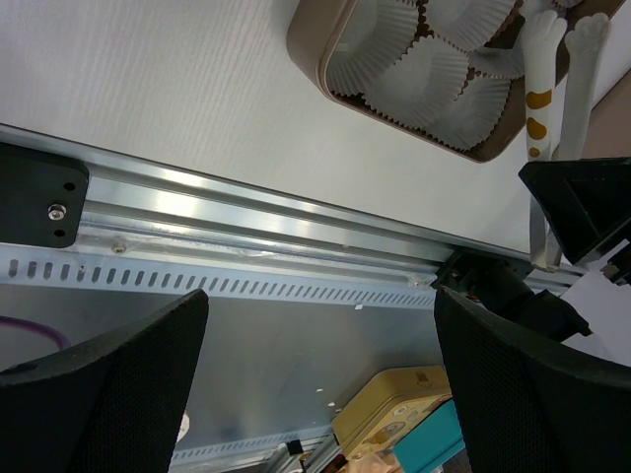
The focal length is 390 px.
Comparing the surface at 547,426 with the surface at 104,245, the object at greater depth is the surface at 104,245.
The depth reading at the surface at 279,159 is 30 cm.
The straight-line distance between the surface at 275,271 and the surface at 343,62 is 20 cm.
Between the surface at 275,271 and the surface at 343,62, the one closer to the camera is the surface at 343,62.
